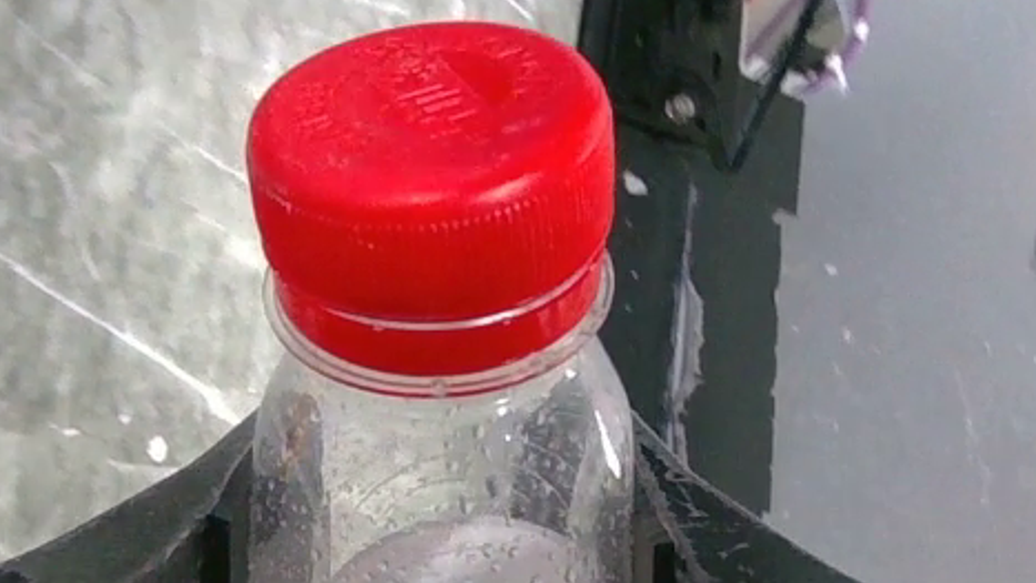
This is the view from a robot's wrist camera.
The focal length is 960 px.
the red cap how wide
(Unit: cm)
2.9cm

